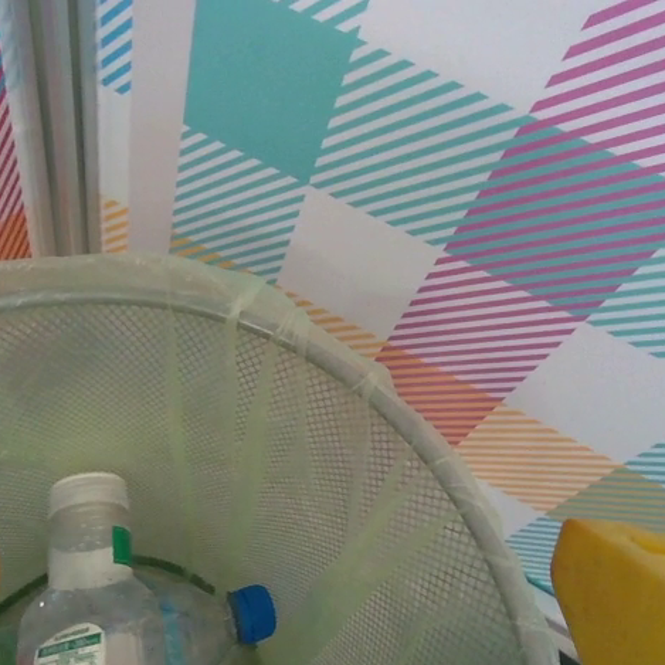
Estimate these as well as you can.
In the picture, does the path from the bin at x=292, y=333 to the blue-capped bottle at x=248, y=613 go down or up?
Down
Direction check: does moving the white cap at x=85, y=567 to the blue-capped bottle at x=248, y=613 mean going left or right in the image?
Right
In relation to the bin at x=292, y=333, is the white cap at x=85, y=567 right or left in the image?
Left
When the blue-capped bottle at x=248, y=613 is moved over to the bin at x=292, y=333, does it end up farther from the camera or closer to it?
Closer
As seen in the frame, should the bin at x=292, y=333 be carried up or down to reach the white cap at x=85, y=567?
Down
